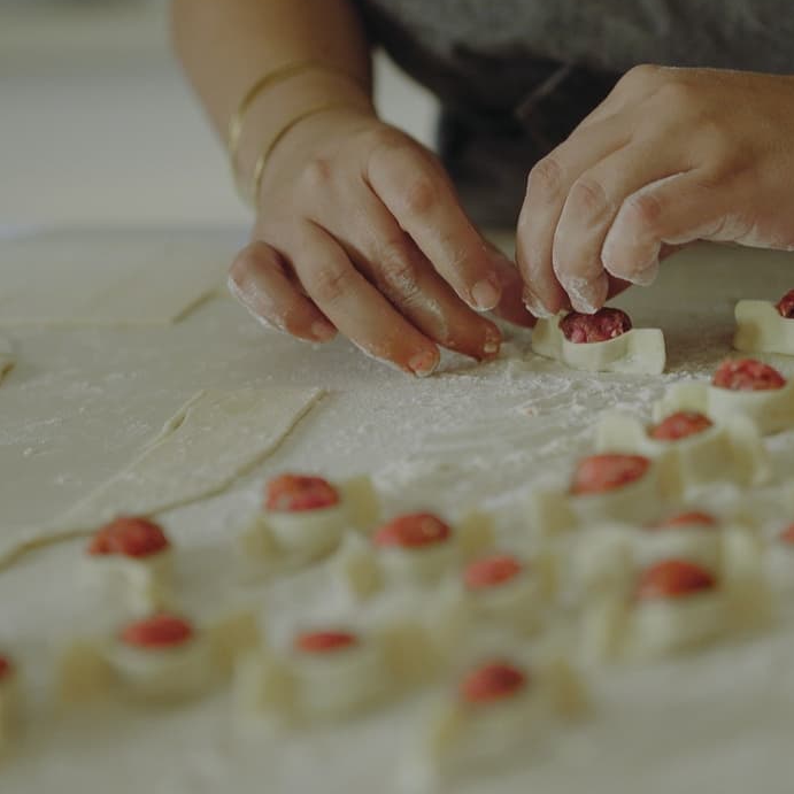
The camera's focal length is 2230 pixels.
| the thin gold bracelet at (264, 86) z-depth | 94 cm |
